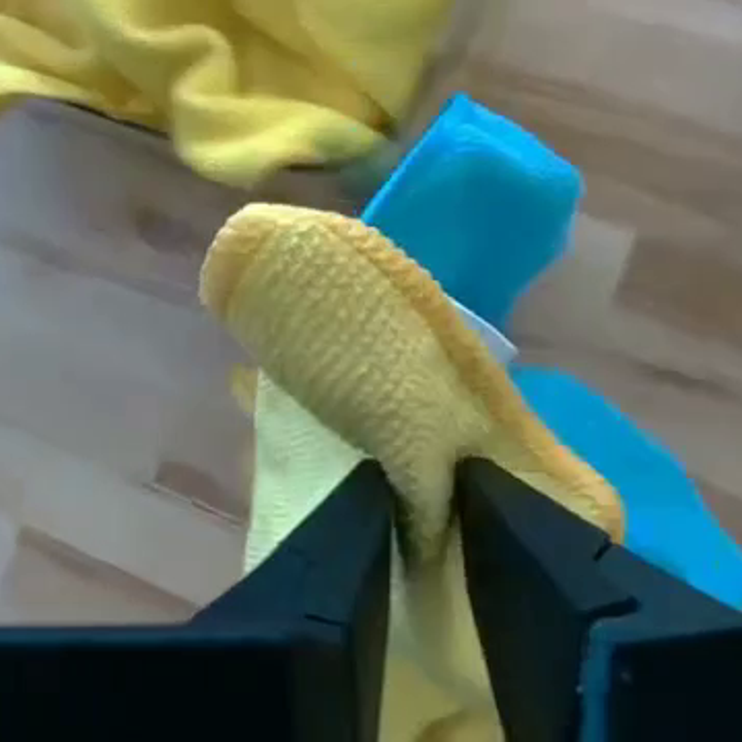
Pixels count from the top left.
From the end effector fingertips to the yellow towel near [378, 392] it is 2cm.
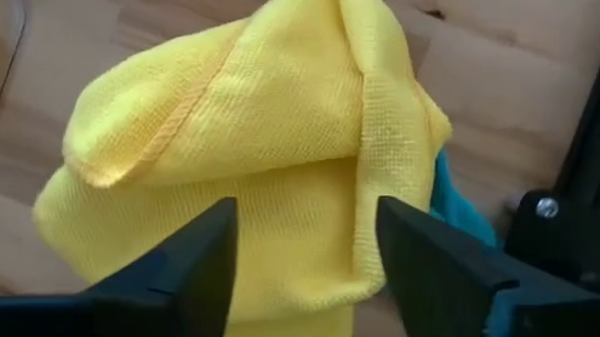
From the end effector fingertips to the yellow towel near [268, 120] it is 4cm.
